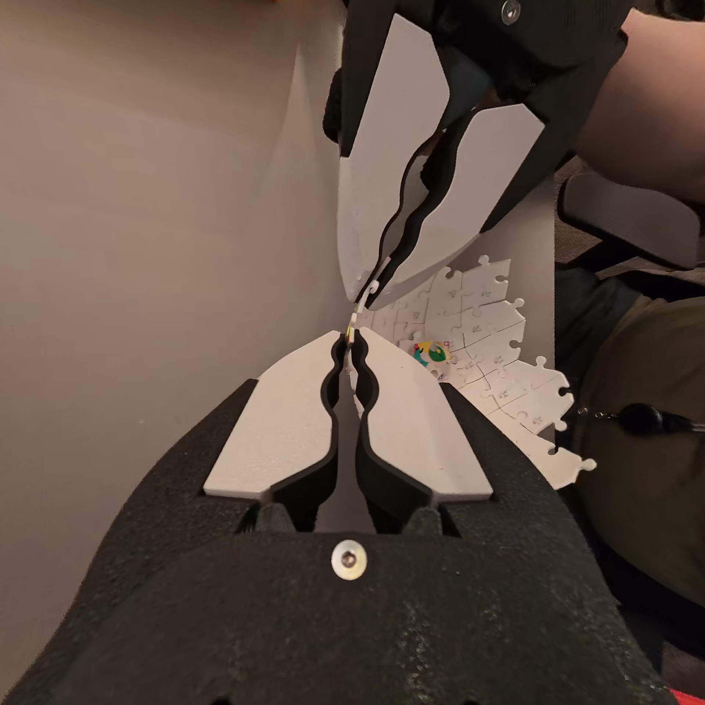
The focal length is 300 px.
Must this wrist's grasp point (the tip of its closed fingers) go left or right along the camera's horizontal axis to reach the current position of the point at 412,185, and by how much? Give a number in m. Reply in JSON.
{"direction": "right", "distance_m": 0.047}

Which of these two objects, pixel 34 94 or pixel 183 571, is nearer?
pixel 183 571

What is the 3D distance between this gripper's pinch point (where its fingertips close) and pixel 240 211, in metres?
0.13

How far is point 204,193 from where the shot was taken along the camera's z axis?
0.647 ft

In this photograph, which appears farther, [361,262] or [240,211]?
[240,211]

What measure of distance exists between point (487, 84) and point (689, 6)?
227.9 centimetres

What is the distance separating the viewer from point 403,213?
0.737 ft

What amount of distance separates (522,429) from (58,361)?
0.27 metres

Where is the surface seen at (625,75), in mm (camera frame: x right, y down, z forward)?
(186, -189, 201)

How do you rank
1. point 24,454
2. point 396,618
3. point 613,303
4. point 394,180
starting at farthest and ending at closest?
point 613,303 → point 24,454 → point 394,180 → point 396,618

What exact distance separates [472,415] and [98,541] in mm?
217

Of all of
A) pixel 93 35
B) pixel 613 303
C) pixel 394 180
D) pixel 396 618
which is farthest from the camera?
pixel 613 303

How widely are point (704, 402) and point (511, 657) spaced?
36.9 centimetres

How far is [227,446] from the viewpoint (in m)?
0.07

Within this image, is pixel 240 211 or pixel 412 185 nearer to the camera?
pixel 240 211

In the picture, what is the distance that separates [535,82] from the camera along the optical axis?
10.6cm

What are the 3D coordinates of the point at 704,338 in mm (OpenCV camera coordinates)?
(343, -13, 288)

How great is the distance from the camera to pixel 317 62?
0.22m

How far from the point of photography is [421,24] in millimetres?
93

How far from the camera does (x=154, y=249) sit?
7.40 inches

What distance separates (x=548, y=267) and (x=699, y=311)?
0.719ft

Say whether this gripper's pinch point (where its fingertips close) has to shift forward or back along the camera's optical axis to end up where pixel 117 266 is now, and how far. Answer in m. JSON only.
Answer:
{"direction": "forward", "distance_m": 0.039}

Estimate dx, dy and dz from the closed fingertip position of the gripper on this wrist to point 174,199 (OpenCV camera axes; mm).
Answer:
(-115, -92, 49)

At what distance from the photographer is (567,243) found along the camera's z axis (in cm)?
112.9

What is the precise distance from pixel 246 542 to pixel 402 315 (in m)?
0.17

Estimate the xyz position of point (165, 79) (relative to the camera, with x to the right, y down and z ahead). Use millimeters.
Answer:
(-126, -184, 199)

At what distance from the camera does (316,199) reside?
21.2 cm
